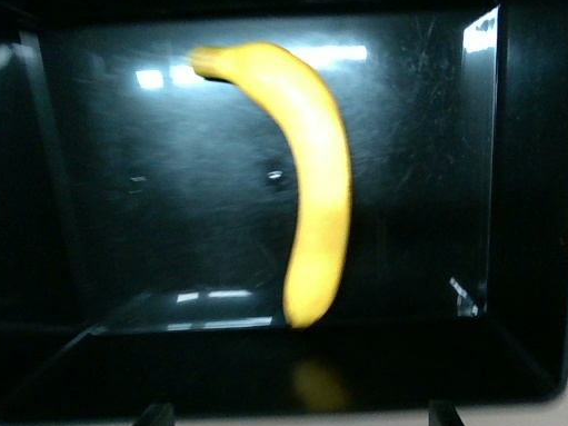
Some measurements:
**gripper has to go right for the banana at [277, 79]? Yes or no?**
no

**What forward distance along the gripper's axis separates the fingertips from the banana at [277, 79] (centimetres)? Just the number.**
9.7

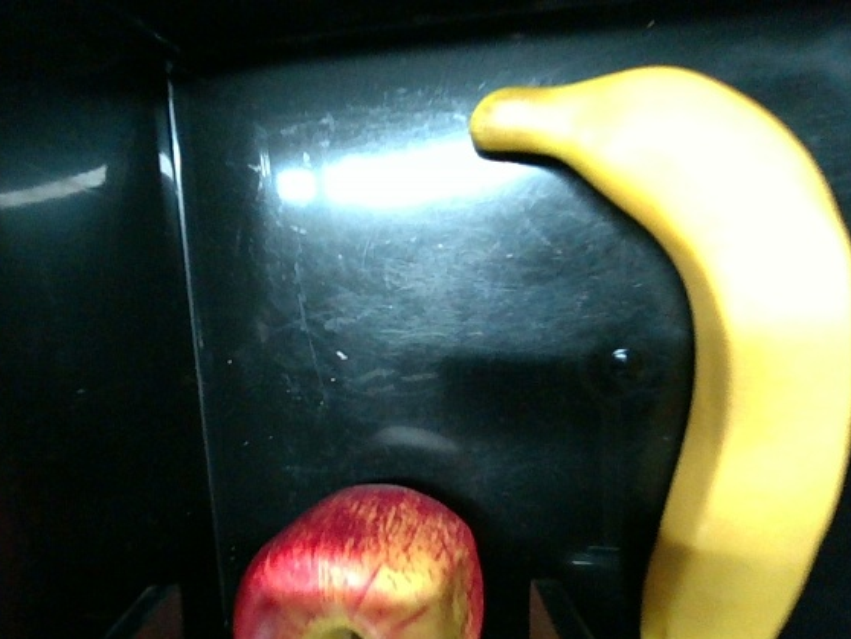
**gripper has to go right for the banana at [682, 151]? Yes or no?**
yes

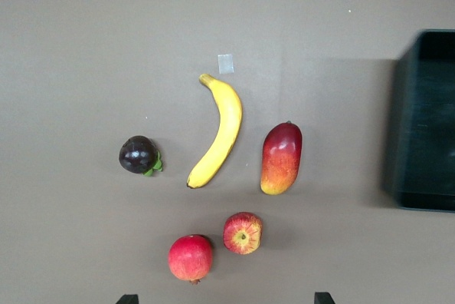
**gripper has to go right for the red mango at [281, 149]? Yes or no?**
yes

